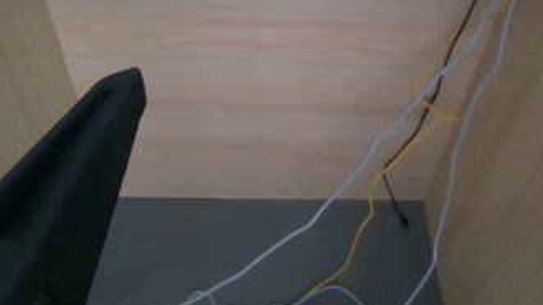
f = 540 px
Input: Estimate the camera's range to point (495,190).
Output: Looks like 92.8cm.
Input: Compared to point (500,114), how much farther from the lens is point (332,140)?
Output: Point (332,140) is farther by 26.9cm.
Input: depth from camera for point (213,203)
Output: Estimated at 132.4cm.
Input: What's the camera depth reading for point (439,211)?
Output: The camera is 119.4cm from point (439,211).
